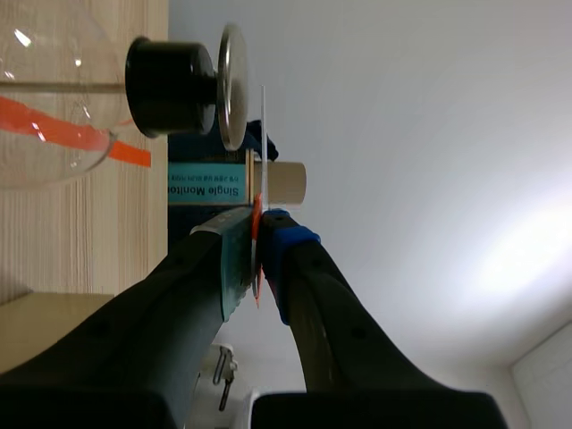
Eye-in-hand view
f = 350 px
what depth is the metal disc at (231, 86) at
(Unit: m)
0.126 m
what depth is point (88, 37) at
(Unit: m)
0.296 m
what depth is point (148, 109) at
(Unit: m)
0.130 m
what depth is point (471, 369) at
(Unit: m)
2.378 m
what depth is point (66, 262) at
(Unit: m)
0.271 m
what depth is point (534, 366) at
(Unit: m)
2.112 m
